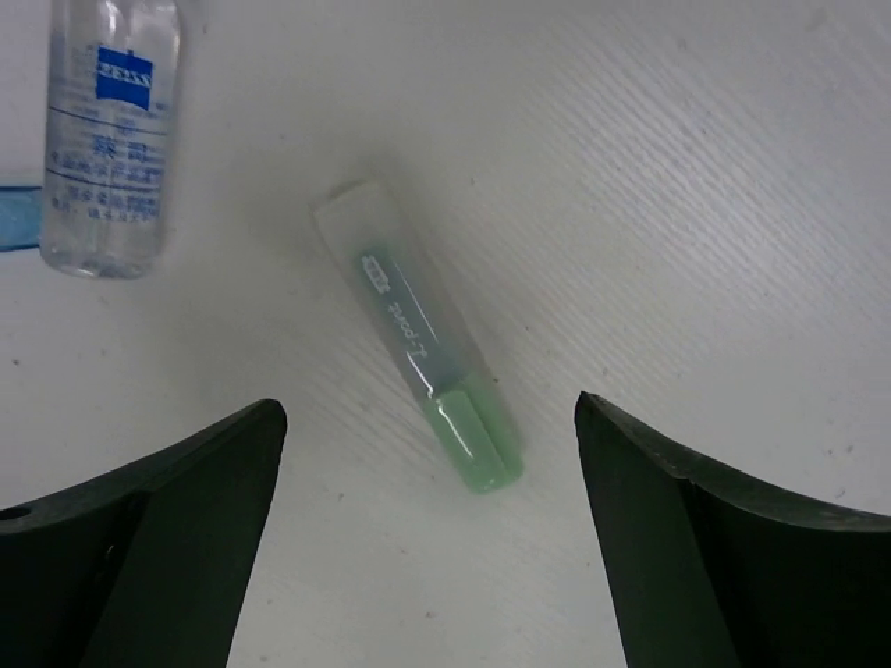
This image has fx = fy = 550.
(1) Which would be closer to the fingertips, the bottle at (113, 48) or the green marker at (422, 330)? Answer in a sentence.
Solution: The hand is nearer to either the bottle at (113, 48) or the green marker at (422, 330), and that one is the green marker.
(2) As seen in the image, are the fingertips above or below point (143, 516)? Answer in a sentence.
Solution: In the image, the fingertips are above point (143, 516).
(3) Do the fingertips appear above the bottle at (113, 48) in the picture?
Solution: No.
